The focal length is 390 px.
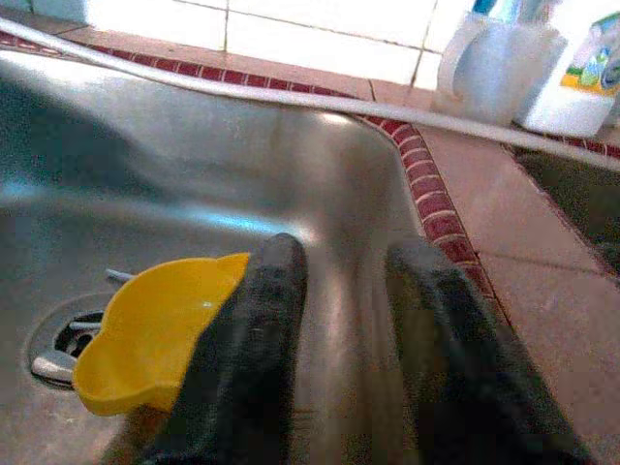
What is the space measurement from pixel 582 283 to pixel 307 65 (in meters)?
0.314

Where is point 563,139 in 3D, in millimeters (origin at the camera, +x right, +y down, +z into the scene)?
(226, -79, 341)

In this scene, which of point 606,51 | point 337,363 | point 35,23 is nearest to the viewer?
point 337,363

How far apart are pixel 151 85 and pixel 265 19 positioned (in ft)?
0.435

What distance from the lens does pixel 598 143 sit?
352 mm

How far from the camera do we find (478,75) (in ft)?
0.961

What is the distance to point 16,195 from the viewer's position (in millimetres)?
355

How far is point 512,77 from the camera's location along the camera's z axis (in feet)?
0.961

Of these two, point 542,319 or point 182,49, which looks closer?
point 542,319

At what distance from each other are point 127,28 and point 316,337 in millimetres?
346

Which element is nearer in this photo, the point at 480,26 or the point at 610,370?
the point at 610,370

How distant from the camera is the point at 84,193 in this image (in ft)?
1.204

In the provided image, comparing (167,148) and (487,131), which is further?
(167,148)

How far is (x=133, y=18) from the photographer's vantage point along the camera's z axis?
37.6cm

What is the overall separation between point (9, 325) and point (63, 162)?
0.499ft

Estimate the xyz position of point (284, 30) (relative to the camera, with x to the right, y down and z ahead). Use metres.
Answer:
(-0.024, -0.192, 0.376)

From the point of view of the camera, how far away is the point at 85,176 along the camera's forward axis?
36.4cm

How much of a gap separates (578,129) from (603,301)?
235 mm

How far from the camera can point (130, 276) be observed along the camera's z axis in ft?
1.060

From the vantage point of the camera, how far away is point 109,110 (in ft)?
1.088

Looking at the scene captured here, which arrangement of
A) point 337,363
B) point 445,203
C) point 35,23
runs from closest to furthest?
point 445,203, point 337,363, point 35,23

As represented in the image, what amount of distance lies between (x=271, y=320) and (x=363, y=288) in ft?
0.757

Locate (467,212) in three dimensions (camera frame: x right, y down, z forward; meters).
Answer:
(0.086, -0.008, 0.210)
